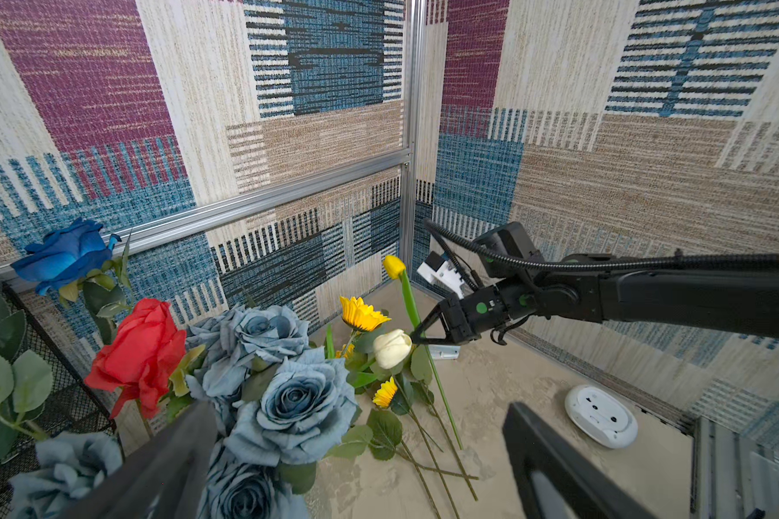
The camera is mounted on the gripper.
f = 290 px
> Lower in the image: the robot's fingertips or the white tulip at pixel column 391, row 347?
The robot's fingertips.
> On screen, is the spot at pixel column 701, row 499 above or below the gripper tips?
Below.
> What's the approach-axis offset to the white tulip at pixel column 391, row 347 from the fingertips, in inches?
About 7.1 in.
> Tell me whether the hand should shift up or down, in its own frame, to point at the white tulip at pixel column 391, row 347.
Down.
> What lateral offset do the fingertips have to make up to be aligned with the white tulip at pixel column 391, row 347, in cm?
Right: 2.6 cm.
